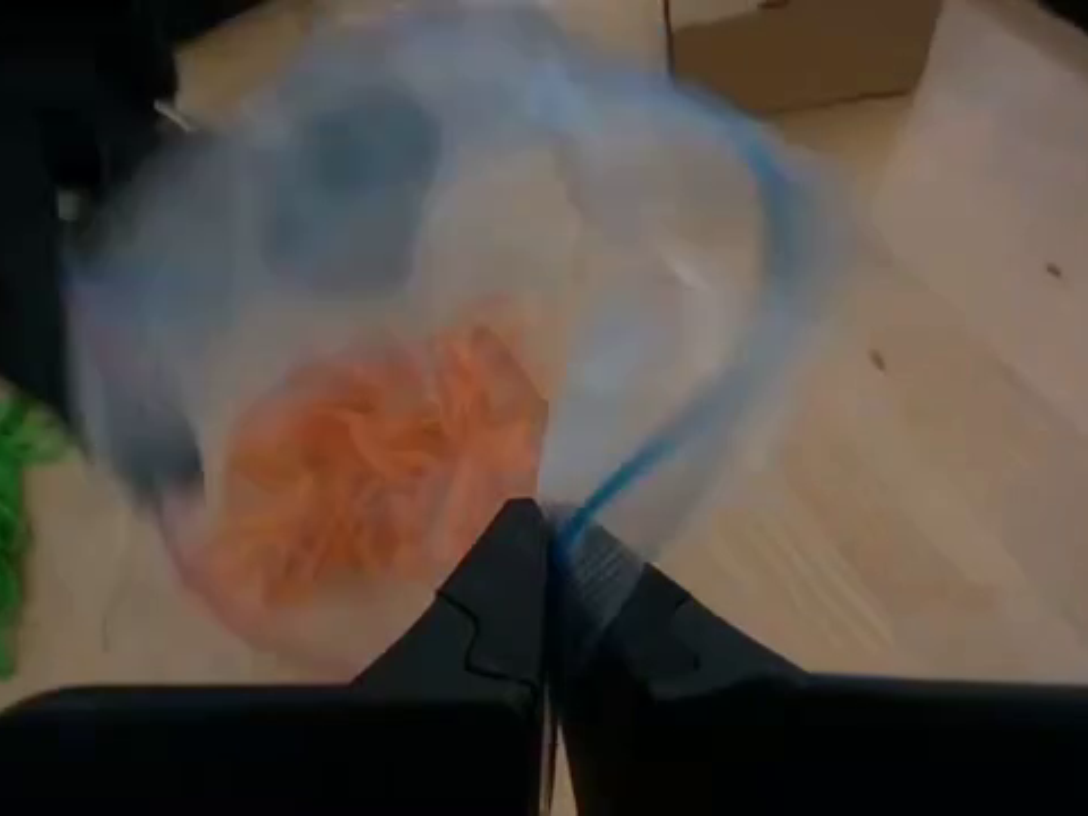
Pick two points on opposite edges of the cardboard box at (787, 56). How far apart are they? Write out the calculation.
Actual size ~ 10.3 cm
Opposite edges: (674, 56), (925, 56)
Apparent size = 925 - 674 = 251 px
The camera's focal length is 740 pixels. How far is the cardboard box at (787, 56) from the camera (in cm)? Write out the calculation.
Distance from the camera = focal length * actual size / apparent size = 740 * 10.3 / 251 = 30.4 cm
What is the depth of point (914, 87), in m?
0.316
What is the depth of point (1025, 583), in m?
0.222
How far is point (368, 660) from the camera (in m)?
0.266
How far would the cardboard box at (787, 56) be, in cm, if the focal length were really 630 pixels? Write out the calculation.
Distance from the camera = focal length * actual size / apparent size = 630 * 10.3 / 251 = 25.9 cm
